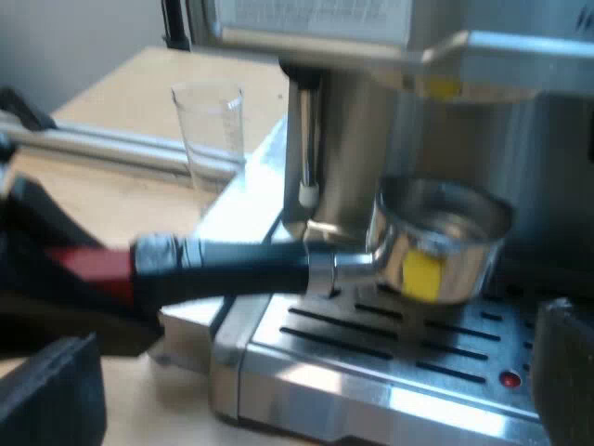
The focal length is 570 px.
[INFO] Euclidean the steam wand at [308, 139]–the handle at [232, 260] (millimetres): 140
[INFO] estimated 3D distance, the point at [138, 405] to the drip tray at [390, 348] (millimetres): 160
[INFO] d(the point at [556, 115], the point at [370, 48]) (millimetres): 150
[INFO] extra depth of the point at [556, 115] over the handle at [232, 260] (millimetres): 69
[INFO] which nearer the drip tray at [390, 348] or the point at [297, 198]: drip tray at [390, 348]
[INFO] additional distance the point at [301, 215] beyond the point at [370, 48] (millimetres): 199
